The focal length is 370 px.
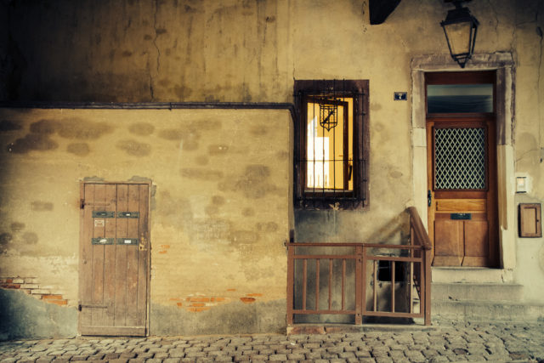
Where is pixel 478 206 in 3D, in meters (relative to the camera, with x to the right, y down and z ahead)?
(3.13, 0.37, 5.62)

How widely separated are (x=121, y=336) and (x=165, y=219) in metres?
1.48

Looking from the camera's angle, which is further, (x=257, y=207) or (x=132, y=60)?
(x=132, y=60)

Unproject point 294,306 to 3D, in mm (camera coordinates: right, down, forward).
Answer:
(319, 1771, 5262)

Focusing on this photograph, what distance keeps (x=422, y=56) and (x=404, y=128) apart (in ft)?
3.63

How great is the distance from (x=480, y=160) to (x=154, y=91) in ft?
16.8

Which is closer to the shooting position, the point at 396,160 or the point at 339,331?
the point at 339,331

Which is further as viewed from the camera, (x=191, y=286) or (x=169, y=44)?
(x=169, y=44)

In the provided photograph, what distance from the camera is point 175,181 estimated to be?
4621 millimetres

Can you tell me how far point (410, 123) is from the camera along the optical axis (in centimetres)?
555

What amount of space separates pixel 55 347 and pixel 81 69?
4.01m

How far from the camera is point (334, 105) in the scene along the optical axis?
5.71 m

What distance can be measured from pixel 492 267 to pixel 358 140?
274cm

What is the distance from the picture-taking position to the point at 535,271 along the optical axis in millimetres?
5340

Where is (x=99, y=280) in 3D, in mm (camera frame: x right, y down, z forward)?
(-2092, 1208, 4512)

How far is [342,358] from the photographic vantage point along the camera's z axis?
12.5ft

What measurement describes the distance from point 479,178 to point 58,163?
19.3 ft

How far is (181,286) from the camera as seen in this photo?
14.9 ft

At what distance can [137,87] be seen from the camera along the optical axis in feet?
18.9

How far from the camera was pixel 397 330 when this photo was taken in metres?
4.40

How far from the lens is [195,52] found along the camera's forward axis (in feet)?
18.7
